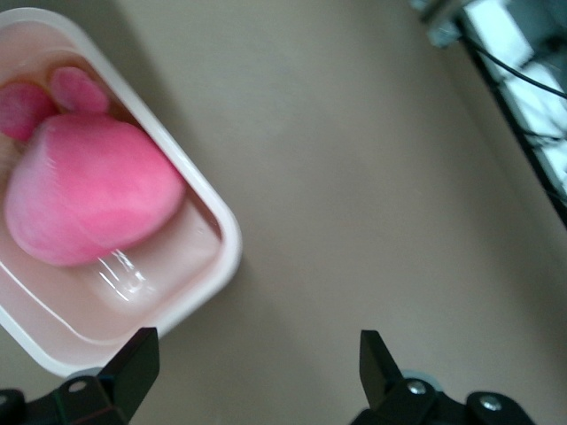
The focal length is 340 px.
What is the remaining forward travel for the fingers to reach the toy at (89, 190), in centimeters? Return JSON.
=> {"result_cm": 17.0}
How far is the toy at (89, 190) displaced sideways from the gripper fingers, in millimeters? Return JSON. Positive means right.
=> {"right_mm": -175}
